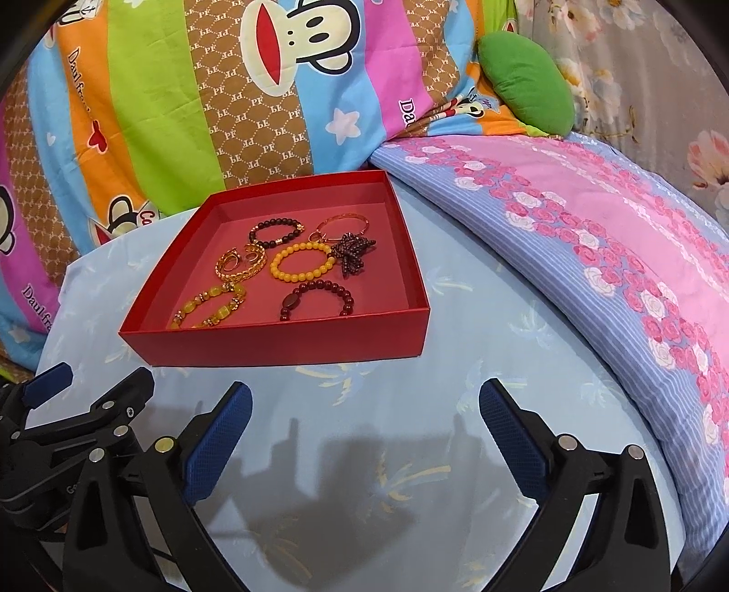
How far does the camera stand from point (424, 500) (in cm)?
13.1

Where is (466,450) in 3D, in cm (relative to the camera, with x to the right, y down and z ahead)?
(6.1, 8.8, 14.9)

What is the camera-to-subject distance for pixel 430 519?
0.122 metres

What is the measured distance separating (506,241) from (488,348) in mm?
113

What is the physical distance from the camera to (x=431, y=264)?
26.7 centimetres

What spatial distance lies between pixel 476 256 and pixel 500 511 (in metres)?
0.234

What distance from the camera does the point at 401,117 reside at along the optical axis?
41.0cm

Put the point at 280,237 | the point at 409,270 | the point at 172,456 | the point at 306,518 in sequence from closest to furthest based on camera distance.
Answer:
the point at 172,456
the point at 306,518
the point at 409,270
the point at 280,237

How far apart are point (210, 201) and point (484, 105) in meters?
0.618

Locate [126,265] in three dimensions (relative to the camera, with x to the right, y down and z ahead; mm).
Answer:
(-375, -64, 321)

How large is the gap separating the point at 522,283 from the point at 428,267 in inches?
3.73

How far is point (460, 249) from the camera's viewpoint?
283 millimetres

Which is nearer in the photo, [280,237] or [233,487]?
[233,487]

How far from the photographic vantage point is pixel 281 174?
384mm

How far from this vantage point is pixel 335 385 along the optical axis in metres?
0.187

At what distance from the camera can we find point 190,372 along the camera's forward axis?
195 millimetres

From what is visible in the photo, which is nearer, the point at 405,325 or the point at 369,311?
the point at 405,325

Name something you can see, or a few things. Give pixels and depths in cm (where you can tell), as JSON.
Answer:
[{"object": "red tray", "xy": [283, 349], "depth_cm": 18.0}, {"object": "green cushion", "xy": [524, 82]}]
